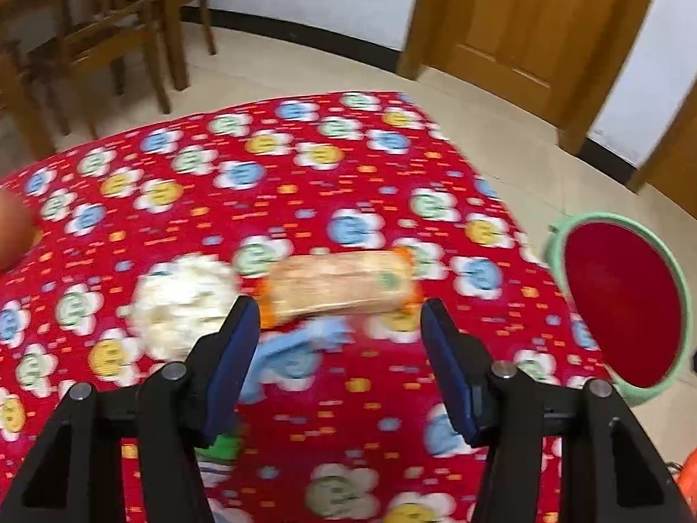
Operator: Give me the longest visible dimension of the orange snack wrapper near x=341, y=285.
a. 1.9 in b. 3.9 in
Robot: b
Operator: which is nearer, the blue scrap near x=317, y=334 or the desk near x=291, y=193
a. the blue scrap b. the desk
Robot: a
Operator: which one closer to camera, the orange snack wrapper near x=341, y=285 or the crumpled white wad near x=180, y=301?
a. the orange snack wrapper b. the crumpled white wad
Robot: b
